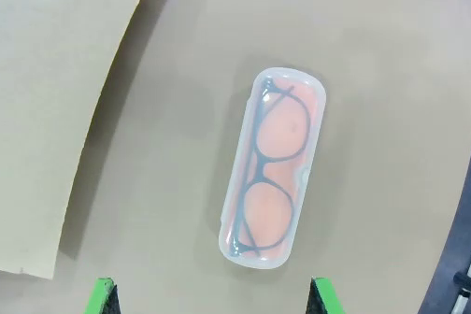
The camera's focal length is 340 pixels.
Input: How far should the jaws open to grab the pale pink case located at 275,168?
Options: 6.4 centimeters | 11.2 centimeters
Output: 6.4 centimeters
Input: I'd like the real length of the pale pink case located at 275,168, please.
Options: 9.5 centimeters | 17.5 centimeters | 32.3 centimeters
Output: 17.5 centimeters
Input: checking depth order, the table located at 388,99 or the cardboard box located at 24,108 nearer the camera?
Options: the cardboard box | the table
Output: the cardboard box
Input: What's the camera depth reading for the pale pink case located at 275,168?
Options: 16.4 centimeters | 49.3 centimeters | 85.4 centimeters | 28.4 centimeters
Output: 28.4 centimeters
